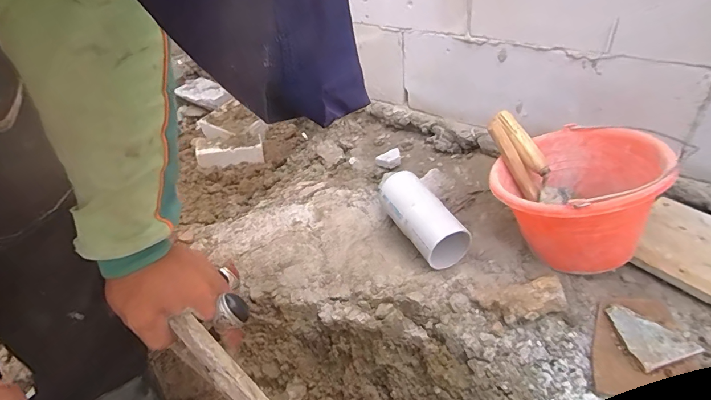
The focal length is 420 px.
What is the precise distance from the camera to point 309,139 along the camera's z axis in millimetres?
1394

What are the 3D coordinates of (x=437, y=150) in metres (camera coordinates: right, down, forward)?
(0.206, -0.124, 1.051)

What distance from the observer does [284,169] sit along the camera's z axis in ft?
4.206

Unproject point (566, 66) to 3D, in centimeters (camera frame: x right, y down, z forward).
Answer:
(40.1, -25.4, 79.6)

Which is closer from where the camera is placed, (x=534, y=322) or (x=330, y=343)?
(x=534, y=322)

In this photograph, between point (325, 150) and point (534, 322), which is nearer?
point (534, 322)

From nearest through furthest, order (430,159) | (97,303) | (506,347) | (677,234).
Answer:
(97,303), (506,347), (677,234), (430,159)

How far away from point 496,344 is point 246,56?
57.6 cm

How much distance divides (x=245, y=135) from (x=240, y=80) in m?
1.179

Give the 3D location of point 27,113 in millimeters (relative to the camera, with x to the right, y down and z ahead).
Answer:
(-281, -74, 354)

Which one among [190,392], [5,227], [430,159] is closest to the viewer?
[5,227]

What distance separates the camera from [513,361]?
59.1 centimetres

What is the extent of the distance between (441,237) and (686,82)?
476 mm

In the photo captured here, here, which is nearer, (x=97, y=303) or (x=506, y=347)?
(x=97, y=303)

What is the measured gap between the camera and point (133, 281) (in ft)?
1.199

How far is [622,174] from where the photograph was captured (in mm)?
694

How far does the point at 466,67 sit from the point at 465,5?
127 millimetres

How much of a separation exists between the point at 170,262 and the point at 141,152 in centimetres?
11.7

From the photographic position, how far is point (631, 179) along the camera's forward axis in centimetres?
68.5

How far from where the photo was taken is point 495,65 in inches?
34.86

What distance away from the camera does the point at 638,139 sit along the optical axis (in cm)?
65.8

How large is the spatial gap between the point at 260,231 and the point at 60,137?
0.562 meters

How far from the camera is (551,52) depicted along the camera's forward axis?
2.628ft
